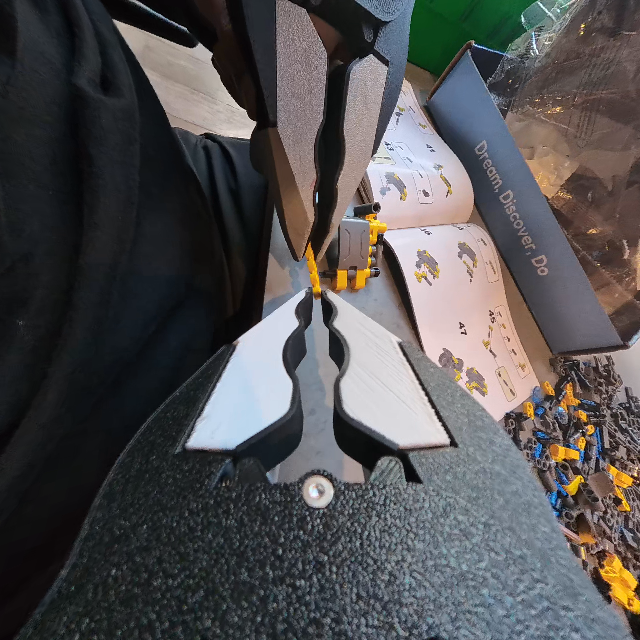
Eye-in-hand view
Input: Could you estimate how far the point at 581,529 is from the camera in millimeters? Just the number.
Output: 219
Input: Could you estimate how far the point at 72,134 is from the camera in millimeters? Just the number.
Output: 85
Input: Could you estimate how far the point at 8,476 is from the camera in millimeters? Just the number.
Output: 76
